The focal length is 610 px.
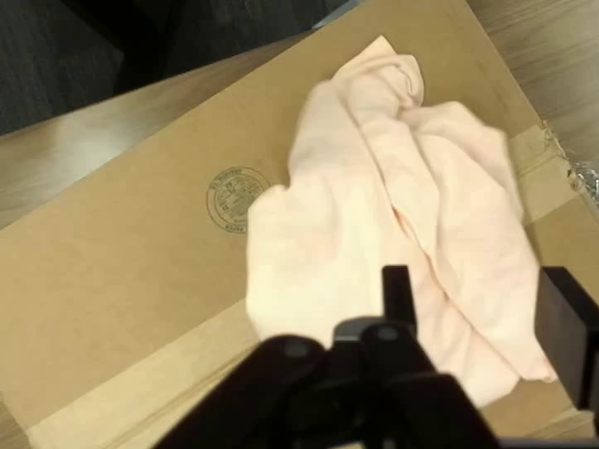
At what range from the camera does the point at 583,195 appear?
0.461 metres

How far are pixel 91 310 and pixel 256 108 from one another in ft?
0.638

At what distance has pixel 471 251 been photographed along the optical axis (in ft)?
1.345

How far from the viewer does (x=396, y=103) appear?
426mm

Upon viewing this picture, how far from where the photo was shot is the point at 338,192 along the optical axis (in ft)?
1.305

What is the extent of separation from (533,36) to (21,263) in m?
0.610

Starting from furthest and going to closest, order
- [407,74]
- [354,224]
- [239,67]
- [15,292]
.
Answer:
[239,67] > [15,292] > [407,74] > [354,224]

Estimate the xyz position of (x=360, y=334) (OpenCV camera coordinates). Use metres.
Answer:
(0.013, 0.023, 0.127)

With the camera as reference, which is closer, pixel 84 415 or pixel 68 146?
pixel 84 415

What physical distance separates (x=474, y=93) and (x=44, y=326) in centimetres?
36.9

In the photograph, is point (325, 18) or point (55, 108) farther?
point (55, 108)

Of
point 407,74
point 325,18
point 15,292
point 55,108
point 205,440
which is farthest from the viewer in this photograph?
point 55,108

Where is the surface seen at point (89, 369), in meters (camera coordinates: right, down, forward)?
(-0.154, 0.108, 0.474)

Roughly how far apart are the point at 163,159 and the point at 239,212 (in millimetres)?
69

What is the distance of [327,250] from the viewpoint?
0.401 m

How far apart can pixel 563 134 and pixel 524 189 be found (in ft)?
1.034

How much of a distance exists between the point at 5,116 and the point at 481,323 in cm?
137.3

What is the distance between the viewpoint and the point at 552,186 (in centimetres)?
46.2

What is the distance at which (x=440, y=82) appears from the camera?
1.520 feet

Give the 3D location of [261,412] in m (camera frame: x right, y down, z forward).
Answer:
(-0.006, 0.031, 0.102)

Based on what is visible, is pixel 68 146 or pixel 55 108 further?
pixel 55 108

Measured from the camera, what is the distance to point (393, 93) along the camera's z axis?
1.408ft

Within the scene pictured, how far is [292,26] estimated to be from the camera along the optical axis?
4.779 feet
